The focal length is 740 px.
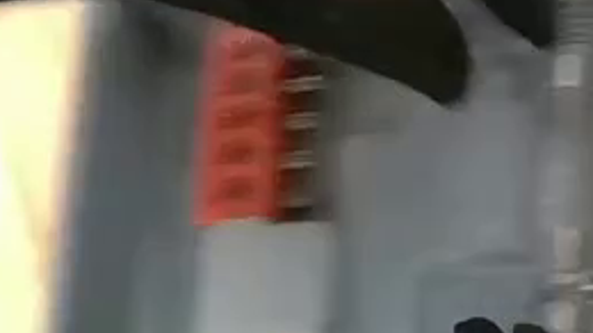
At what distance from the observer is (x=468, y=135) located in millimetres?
135

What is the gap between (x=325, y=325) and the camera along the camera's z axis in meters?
0.14

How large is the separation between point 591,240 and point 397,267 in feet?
0.12

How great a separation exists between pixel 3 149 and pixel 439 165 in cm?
13.9

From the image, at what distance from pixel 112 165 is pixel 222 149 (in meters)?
0.03

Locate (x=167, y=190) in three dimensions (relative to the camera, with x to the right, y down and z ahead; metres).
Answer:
(-0.028, 0.006, 0.174)

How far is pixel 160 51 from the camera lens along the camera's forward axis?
0.587 ft

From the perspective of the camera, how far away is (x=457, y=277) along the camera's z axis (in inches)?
5.08

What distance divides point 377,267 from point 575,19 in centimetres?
5.7

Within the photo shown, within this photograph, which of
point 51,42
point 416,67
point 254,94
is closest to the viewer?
point 416,67

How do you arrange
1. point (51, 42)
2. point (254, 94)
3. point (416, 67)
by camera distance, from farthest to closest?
point (51, 42) → point (254, 94) → point (416, 67)

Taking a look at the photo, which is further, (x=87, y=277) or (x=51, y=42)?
(x=51, y=42)

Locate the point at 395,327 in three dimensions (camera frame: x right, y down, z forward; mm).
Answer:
(18, 29, 132)

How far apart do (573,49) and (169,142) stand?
9.3 centimetres

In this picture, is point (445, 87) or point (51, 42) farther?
point (51, 42)

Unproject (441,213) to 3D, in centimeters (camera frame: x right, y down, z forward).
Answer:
(2.7, 0.8, 13.4)

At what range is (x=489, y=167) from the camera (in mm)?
130

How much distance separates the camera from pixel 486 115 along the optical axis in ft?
0.44

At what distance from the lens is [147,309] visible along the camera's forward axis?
167 millimetres

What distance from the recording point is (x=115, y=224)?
0.17 metres

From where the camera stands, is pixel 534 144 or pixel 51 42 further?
pixel 51 42

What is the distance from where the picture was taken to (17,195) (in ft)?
0.72

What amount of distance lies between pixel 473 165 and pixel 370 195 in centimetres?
2.1
